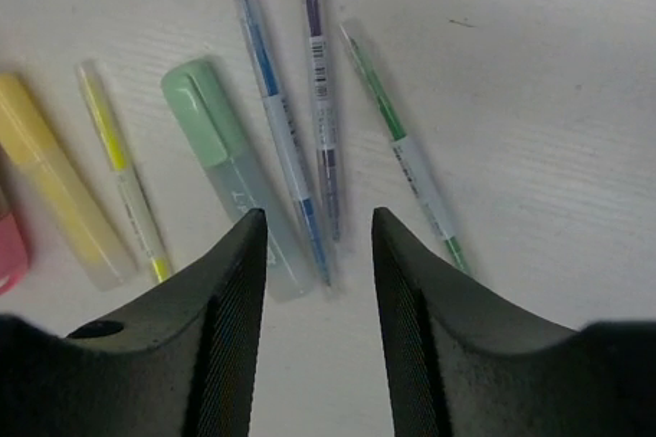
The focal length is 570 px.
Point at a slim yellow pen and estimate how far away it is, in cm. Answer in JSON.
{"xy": [123, 174], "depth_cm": 27.0}
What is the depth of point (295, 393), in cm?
29.1
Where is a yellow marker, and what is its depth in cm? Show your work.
Location: (49, 174)
Edge pixels: (36, 192), (75, 168)
Apparent span = sqrt((75 - 36)^2 + (192 - 168)^2) = 46 px
Actual span: about 2.1 cm
Depth = focal length * actual span / apparent span = 570 * 2.1 / 46 = 26.0 cm
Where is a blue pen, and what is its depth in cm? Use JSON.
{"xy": [271, 102], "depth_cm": 24.1}
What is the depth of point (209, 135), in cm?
25.1
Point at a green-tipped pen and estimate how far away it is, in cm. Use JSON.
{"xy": [406, 145], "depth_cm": 23.3}
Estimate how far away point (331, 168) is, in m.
0.245
